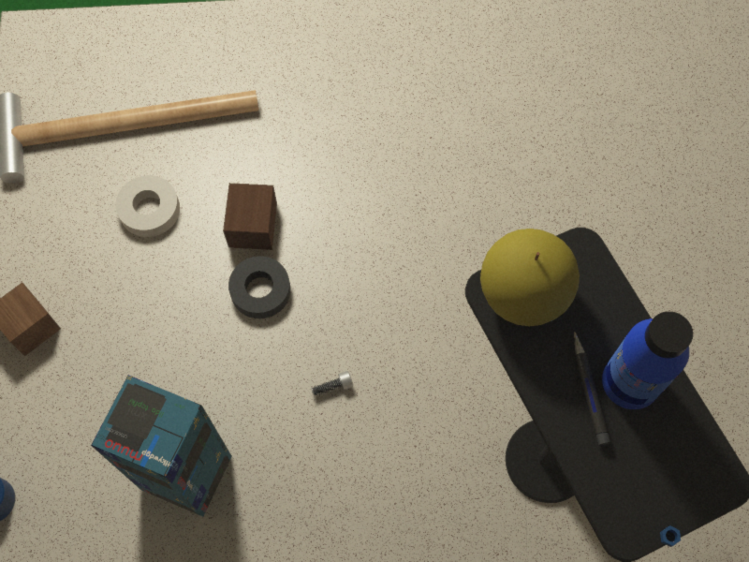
Question: Next: depth of the spot at (x=653, y=304) minus depth of the bottle at (x=648, y=360). Tell me briefly.
Answer: The spot at (x=653, y=304) is farther from the camera than the bottle at (x=648, y=360) by 16.6 in.

Question: Guess how far the spot at (x=13, y=119) is from the lens. Tell me briefly.
Answer: Looking through the camera, the spot at (x=13, y=119) is about 46.9 in away.

Question: What's the z-distance of the spot at (x=1, y=312) from the camera? Tell me briefly.
Answer: The spot at (x=1, y=312) appears at a camera distance of 42.2 in.

